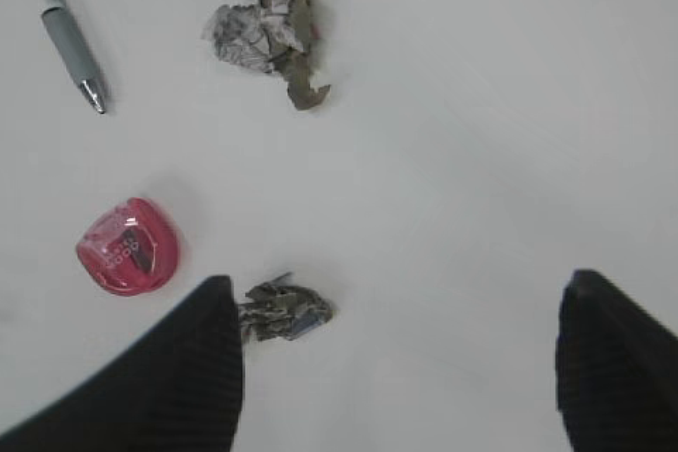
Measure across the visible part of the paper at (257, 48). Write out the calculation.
True span: about 4.4 cm
Opposite edges: (219, 57), (314, 36)
Span in the image = sqrt((314 - 219)^2 + (57 - 36)^2) = 97 px
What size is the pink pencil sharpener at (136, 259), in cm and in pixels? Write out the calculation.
True span: about 4.1 cm
Opposite edges: (104, 215), (158, 288)
Span in the image = sqrt((158 - 104)^2 + (288 - 215)^2) = 91 px
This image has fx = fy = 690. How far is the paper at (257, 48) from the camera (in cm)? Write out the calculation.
Distance from the camera = focal length * true span / span in the image = 690 * 4.4 / 97 = 31.3 cm
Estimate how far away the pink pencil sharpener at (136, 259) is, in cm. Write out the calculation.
Distance from the camera = focal length * true span / span in the image = 690 * 4.1 / 91 = 31.1 cm
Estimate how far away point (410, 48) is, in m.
0.32
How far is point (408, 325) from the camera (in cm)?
31.0
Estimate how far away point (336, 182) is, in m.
0.32
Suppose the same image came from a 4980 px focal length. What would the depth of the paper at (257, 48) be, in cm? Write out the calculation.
Distance from the camera = focal length * true span / span in the image = 4980 * 4.4 / 97 = 225.9 cm
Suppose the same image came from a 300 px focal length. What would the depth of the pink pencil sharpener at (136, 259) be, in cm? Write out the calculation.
Distance from the camera = focal length * true span / span in the image = 300 * 4.1 / 91 = 13.5 cm
